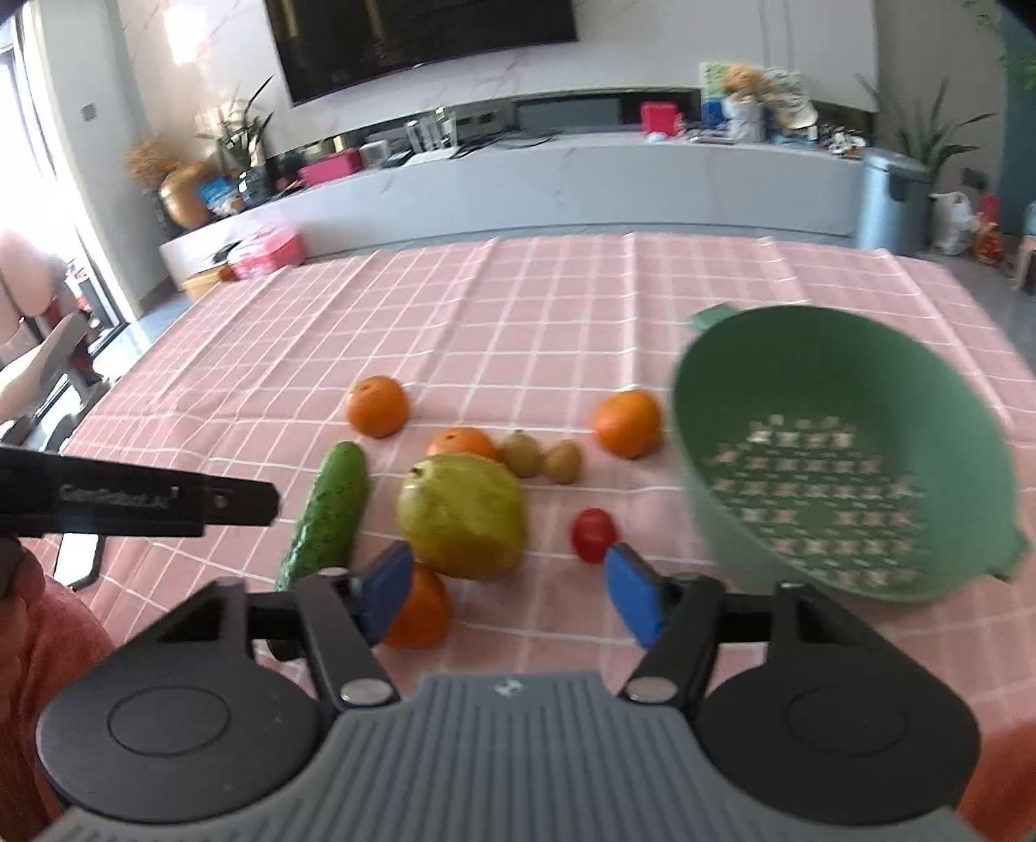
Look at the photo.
Operator: The big pear less wide than 1 inch?
Robot: No
Operator: how far away is the colander at (x=842, y=453) from the big pear at (x=463, y=515)
No need to be exact.
Robot: 9 inches
